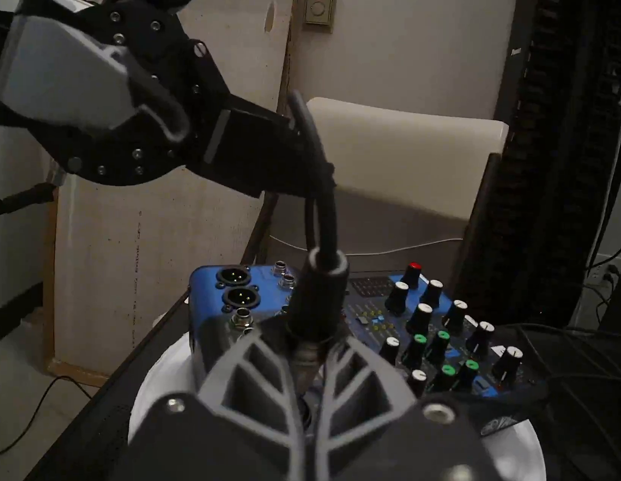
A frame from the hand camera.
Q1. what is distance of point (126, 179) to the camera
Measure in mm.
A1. 167 mm

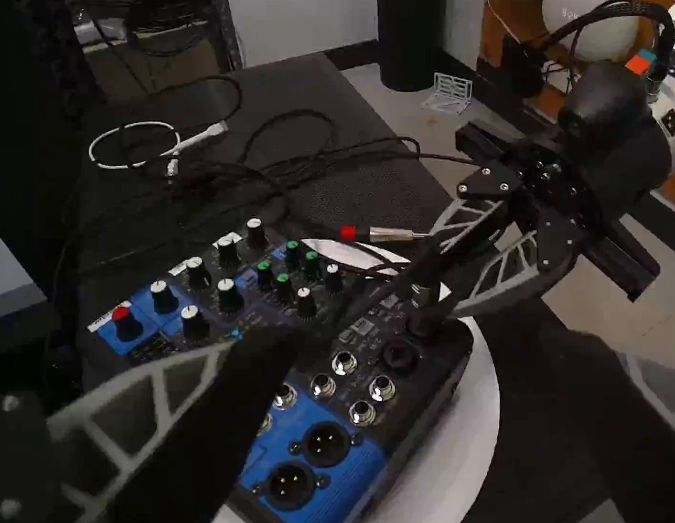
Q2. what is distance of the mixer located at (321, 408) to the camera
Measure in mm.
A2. 239 mm

